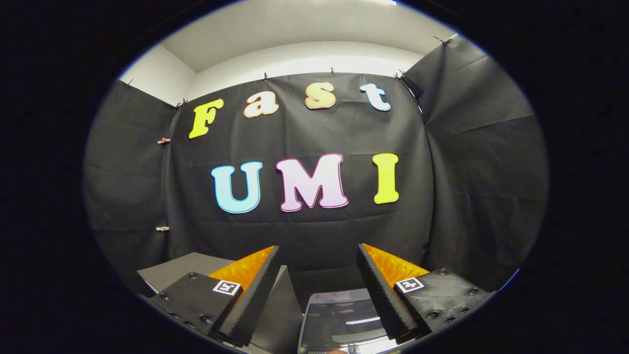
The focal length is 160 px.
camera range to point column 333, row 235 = 80cm
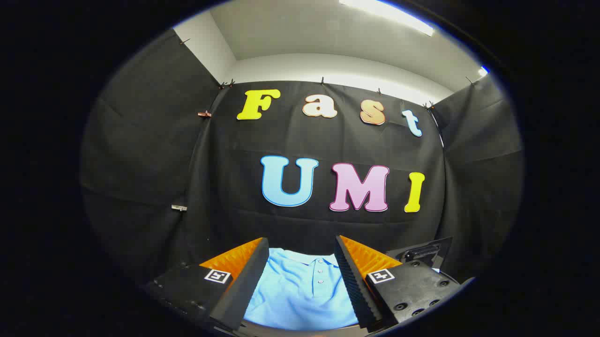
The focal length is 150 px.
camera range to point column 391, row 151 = 86cm
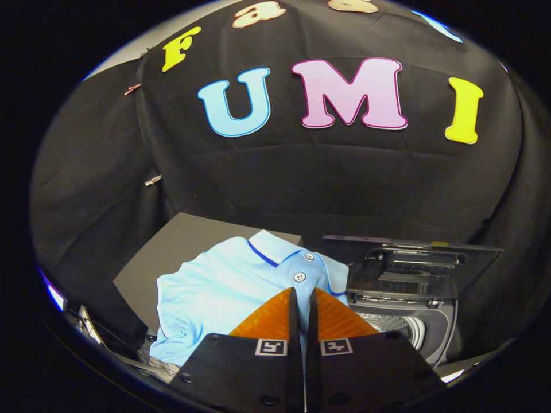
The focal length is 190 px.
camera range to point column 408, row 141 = 47cm
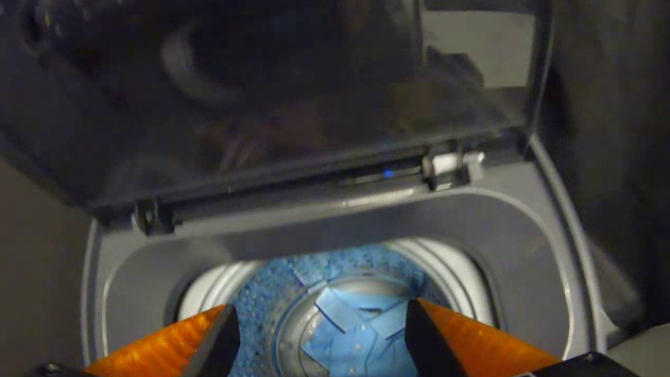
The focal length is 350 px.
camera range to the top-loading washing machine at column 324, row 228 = 26cm
